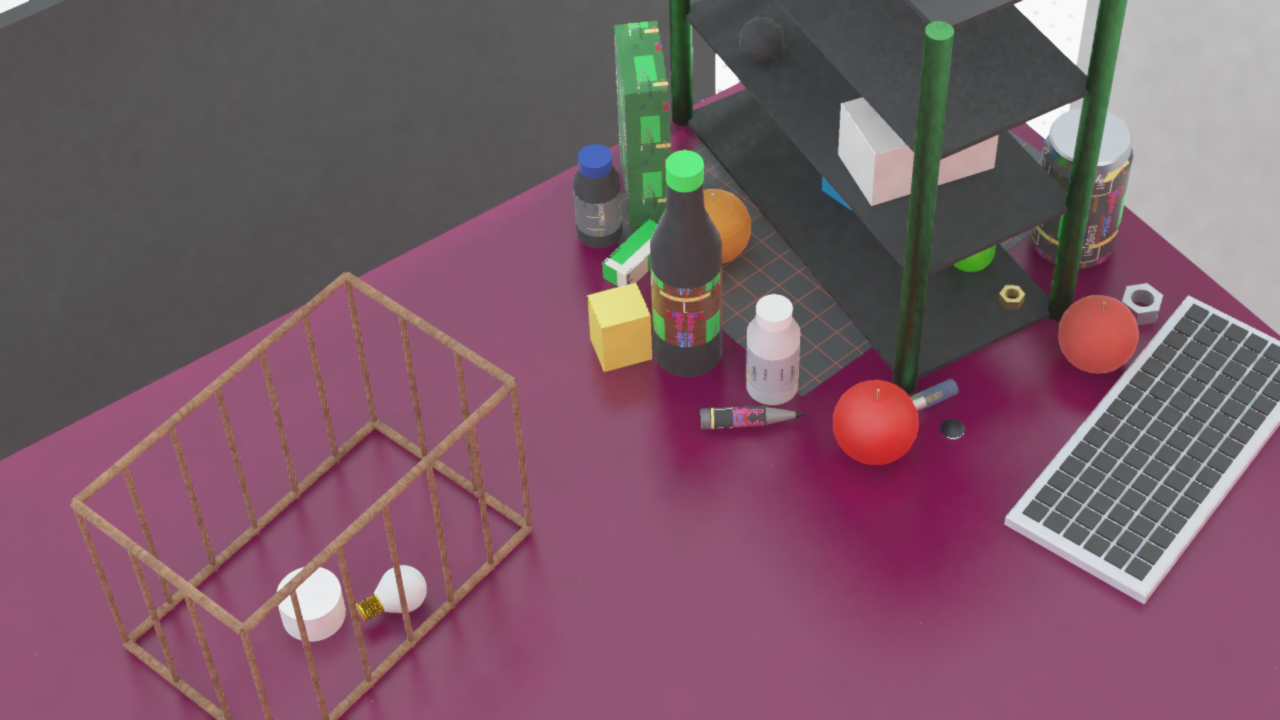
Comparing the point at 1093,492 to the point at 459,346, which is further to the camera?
the point at 1093,492

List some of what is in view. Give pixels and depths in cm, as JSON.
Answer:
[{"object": "bottle", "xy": [773, 352], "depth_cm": 186.4}, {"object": "marker", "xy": [743, 416], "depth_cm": 189.1}]

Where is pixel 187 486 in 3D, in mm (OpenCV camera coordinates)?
(-351, 98, 1734)

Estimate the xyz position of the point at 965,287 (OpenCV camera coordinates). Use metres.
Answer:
(0.290, -0.065, 1.992)

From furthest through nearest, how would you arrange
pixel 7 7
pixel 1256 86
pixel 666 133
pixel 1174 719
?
pixel 7 7 > pixel 1256 86 > pixel 666 133 > pixel 1174 719

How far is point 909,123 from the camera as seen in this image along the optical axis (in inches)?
68.79

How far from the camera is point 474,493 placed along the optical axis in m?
1.859

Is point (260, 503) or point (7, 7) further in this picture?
point (7, 7)

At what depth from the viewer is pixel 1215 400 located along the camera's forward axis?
1.886 m

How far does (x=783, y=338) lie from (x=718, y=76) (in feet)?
5.021

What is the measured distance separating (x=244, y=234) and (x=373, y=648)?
722mm

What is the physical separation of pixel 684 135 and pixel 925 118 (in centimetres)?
49.3

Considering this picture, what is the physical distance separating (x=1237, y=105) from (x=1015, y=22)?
61.7cm

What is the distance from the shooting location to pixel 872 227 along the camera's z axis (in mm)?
1860

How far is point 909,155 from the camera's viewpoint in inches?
72.64

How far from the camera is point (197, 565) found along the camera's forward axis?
5.996ft

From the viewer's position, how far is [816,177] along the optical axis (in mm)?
2085

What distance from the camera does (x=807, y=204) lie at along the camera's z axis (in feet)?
6.769
